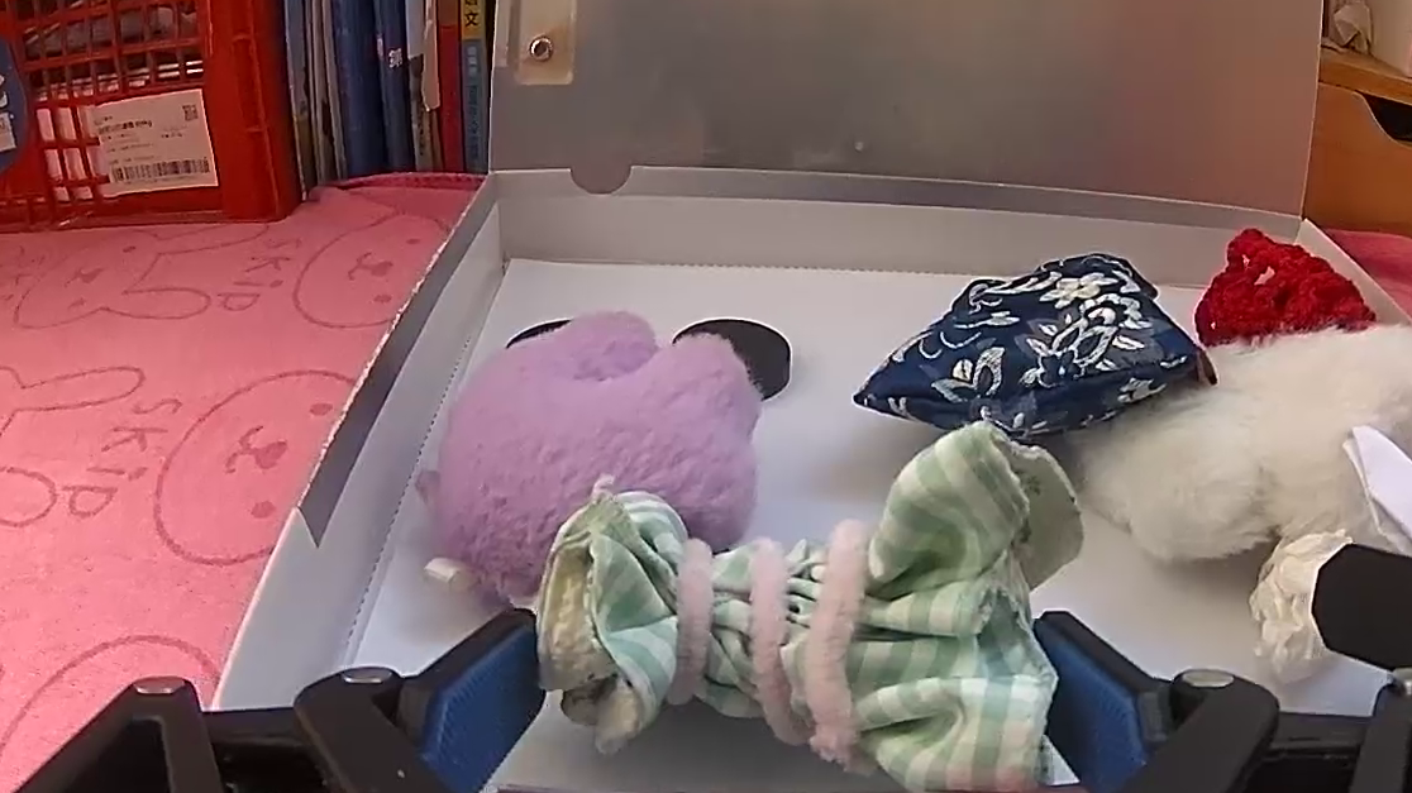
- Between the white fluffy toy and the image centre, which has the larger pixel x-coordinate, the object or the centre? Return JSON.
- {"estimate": "the object"}
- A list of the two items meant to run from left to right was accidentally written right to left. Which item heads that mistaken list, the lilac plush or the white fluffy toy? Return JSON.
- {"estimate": "the white fluffy toy"}
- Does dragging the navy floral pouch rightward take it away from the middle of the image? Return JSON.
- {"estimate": "yes"}
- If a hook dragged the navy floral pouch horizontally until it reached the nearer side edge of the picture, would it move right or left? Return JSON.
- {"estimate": "right"}
